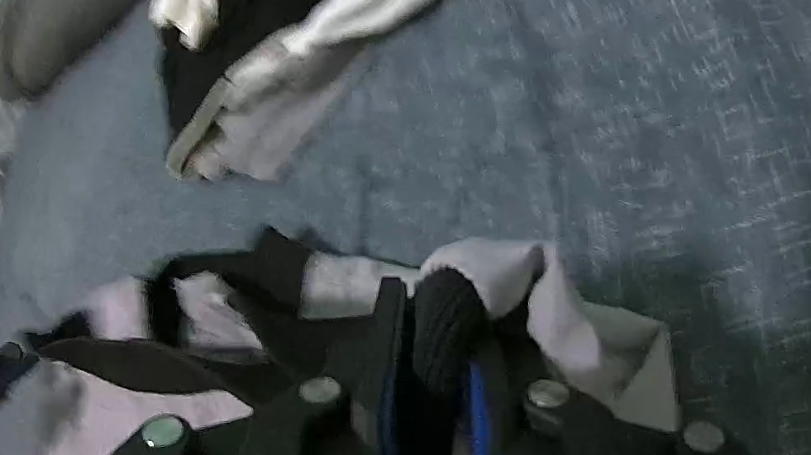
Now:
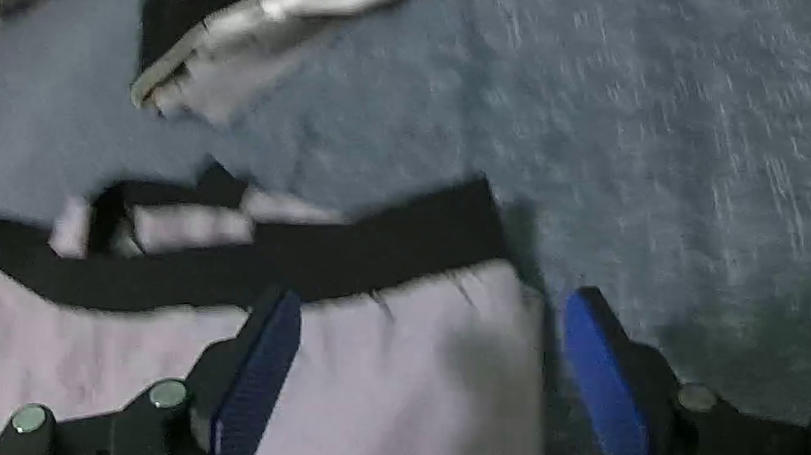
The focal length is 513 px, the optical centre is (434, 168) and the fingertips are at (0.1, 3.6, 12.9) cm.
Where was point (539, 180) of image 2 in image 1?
[640, 189]
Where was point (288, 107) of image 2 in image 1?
[337, 150]
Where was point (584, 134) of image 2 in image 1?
[680, 125]
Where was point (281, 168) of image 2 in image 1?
[344, 219]
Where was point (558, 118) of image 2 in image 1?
[646, 111]
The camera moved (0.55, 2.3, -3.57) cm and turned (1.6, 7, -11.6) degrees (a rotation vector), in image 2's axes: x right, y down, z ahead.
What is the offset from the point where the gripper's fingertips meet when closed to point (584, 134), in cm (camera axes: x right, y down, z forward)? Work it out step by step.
Match in image 1: (680, 125)
Lens distortion: large, but it mostly cancels out here
With the camera's turn undone = (680, 125) rotated by (-1.6, -7, 11.6) degrees = (609, 183)
Disparity in y = 183 - 134 = 49 px
Pixels from centre = 183 - 168 = 15 px
Depth = (focal length * move down - pixels from centre * move ahead) / disparity = (513 * 2.3 - 15 * (-3.57)) / 49 = (1179.9 - (-53.55)) / 49 = 1233.45 / 49 = 25.2 cm
Right of the camera ~ 7.5 cm
Down from the camera ~ -1.7 cm
Offset = (right, down, depth) - fingertips = (7.5, -1.7, 25.2) - (0.1, 3.6, 12.9) = (7.4, -5.3, 12.3) cm
Between the fingers? no
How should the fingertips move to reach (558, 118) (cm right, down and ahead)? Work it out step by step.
Match in image 1: (646, 111)
Lens distortion: small
With the camera's turn undone = (646, 111) rotated by (-1.6, -7, 11.6) degrees = (581, 163)
Disparity in y = 163 - 118 = 45 px
Pixels from centre = 163 - 168 = -5 px
Depth = (focal length * move down - pixels from centre * move ahead) / disparity = (513 * 2.3 - (-5) * (-3.57)) / 45 = (1179.9 - 17.85) / 45 = 1162.05 / 45 = 25.8 cm
Right of the camera ~ 6.4 cm
Down from the camera ~ -2.6 cm
Offset = (right, down, depth) - fingertips = (6.4, -2.6, 25.8) - (0.1, 3.6, 12.9) = (6.3, -6.2, 12.9) cm
Between the fingers? no
